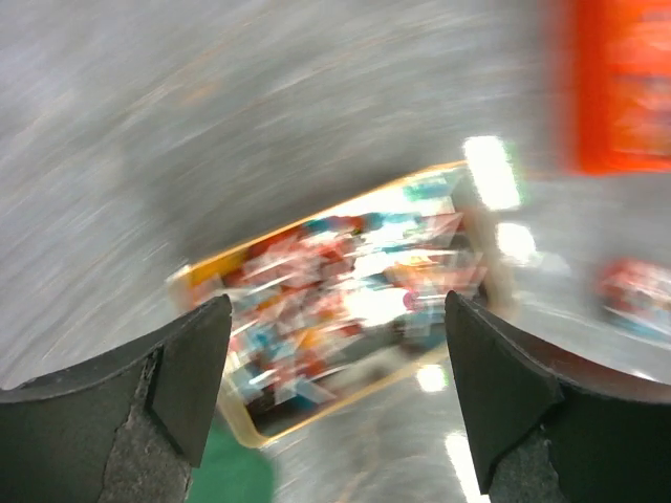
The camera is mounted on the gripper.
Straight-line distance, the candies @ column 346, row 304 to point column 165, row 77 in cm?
19.6 centimeters
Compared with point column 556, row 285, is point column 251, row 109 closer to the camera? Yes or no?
yes
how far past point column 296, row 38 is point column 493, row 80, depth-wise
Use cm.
5.3 centimeters
